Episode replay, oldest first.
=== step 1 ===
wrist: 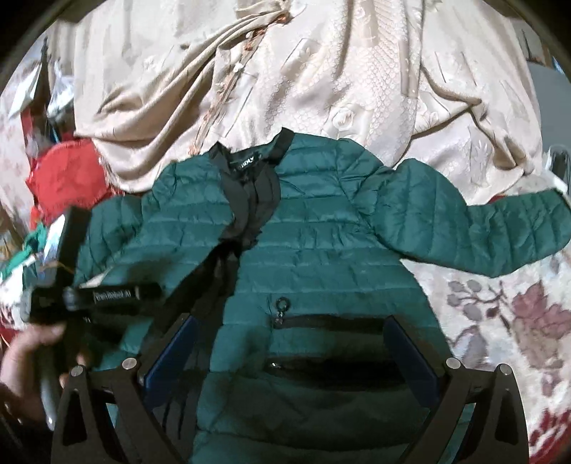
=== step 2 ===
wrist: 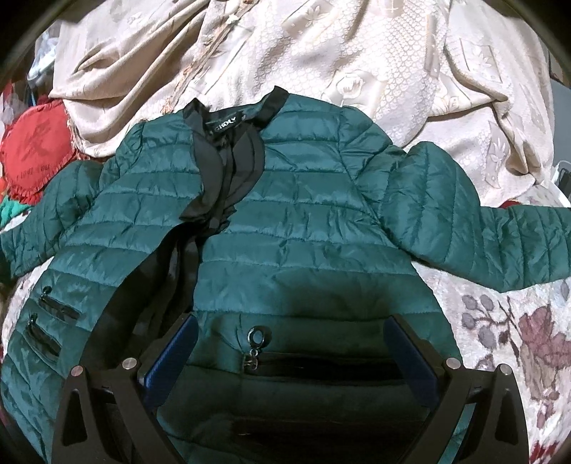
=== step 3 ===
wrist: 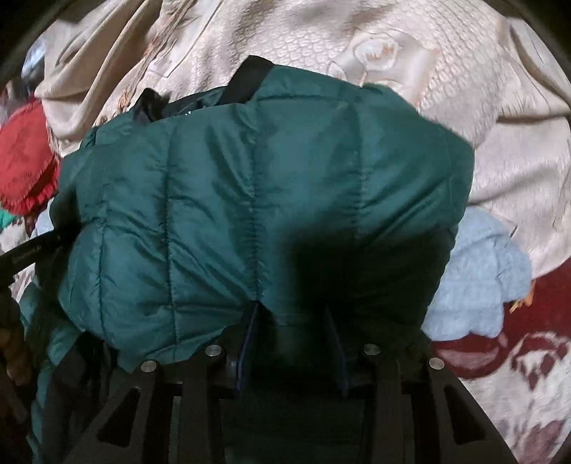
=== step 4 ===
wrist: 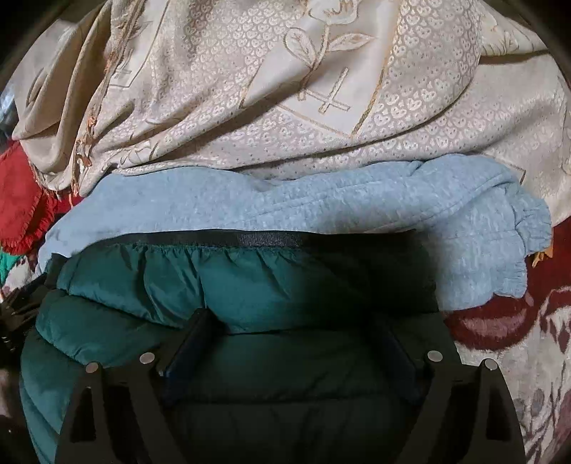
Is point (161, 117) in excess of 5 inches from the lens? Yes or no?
Yes
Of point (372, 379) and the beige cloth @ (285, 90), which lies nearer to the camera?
Point (372, 379)
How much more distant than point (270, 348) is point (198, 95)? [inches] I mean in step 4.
3 inches
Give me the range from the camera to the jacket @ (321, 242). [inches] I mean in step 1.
11 inches
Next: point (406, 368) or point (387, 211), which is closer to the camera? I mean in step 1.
Point (406, 368)
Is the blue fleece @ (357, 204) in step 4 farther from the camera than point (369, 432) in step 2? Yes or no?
Yes
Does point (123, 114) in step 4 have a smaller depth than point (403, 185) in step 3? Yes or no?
No
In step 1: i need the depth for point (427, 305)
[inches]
7 inches
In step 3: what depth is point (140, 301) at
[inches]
4 inches
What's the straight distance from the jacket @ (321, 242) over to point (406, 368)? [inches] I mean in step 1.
9 inches
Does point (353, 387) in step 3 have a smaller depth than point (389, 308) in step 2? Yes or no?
Yes
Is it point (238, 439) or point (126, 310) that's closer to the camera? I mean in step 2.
Point (238, 439)
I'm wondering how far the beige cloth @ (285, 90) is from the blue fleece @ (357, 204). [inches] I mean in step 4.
5 inches
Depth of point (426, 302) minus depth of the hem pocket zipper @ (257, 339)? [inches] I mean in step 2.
1 inch
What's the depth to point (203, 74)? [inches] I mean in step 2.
12 inches
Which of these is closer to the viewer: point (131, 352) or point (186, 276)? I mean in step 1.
Point (131, 352)
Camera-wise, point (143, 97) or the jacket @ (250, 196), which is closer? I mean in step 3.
The jacket @ (250, 196)
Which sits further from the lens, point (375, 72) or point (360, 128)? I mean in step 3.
Point (375, 72)
